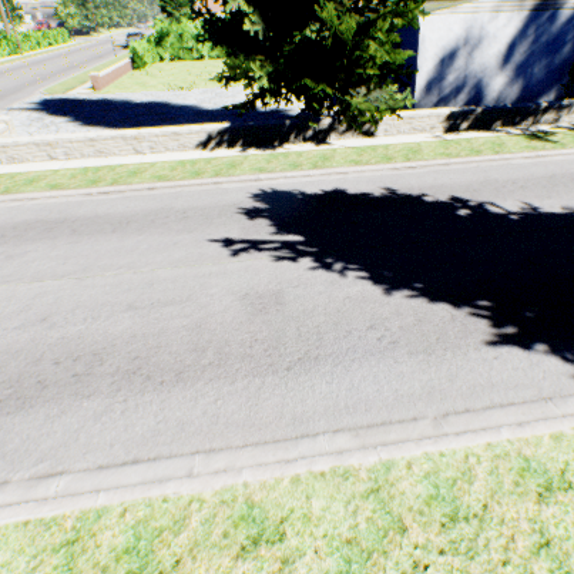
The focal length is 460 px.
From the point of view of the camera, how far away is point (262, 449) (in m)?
4.91

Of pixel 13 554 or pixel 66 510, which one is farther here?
pixel 66 510

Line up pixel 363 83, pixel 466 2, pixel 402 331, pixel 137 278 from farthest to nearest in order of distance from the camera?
pixel 466 2 > pixel 363 83 > pixel 137 278 > pixel 402 331

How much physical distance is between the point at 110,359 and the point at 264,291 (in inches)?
97.0

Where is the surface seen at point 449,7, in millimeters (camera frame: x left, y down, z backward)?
(-6076, -10403, -16055)

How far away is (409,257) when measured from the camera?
26.5 ft

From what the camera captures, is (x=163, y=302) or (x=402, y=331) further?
(x=163, y=302)

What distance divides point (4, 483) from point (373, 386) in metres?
3.98

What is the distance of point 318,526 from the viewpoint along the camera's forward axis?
405 cm

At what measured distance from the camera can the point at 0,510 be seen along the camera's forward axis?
4.46m

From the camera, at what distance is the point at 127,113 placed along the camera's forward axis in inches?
812

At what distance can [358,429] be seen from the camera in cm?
502

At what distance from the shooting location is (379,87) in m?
13.7

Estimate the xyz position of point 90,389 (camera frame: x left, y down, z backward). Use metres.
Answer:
(2.39, 1.24, -5.86)

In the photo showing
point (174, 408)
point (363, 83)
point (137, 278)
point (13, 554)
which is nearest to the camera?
point (13, 554)

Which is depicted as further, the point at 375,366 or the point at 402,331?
the point at 402,331

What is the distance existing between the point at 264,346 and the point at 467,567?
3455mm

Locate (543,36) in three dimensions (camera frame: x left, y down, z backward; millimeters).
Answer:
(-10087, -9846, -16750)

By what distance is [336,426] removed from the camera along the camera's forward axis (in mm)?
5079

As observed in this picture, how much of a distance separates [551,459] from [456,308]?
2.69 meters

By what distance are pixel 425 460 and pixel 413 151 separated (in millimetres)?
10683

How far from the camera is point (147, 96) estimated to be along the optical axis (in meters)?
24.4

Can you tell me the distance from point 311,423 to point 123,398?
2.30 meters
